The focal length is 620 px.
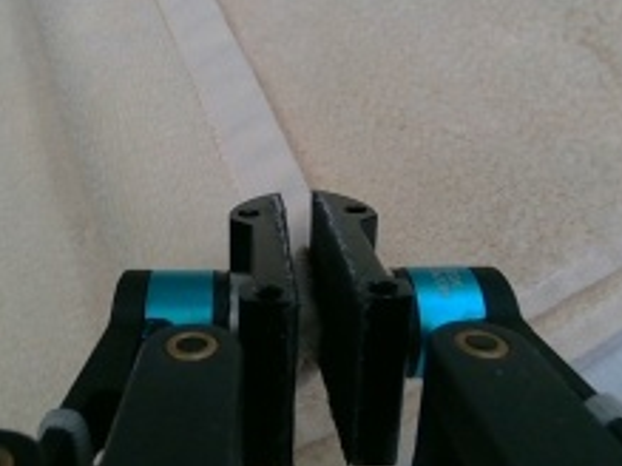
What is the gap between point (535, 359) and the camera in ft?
0.227

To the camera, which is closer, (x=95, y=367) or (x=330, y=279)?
(x=95, y=367)

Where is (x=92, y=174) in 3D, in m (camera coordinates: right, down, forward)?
(-0.063, -0.017, 0.170)

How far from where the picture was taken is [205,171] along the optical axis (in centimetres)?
16.5

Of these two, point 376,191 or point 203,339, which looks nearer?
point 203,339

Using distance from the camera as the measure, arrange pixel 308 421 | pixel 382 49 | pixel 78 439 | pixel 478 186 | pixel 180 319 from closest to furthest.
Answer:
pixel 78 439 < pixel 180 319 < pixel 308 421 < pixel 478 186 < pixel 382 49

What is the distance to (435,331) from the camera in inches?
2.90

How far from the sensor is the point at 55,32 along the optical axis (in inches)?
8.02

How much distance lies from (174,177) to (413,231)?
0.215 feet

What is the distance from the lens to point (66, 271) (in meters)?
0.157

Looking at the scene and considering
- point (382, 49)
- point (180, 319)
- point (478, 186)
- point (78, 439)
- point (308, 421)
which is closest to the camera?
point (78, 439)

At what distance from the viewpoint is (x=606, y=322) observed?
131 millimetres

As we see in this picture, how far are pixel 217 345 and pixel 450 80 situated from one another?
12.0 cm

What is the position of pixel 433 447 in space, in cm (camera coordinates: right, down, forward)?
(1.3, 2.4, 7.2)

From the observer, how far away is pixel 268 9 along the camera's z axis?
19.2 cm

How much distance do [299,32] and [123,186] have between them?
7.0cm

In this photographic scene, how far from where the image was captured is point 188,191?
162mm

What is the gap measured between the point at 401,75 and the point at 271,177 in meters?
0.046

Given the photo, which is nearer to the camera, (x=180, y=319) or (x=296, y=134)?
(x=180, y=319)

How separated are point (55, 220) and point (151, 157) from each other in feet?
0.106

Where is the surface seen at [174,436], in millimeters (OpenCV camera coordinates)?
(-12, 18, 55)

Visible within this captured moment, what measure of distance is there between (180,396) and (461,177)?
0.355 feet

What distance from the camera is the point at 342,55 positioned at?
0.582ft
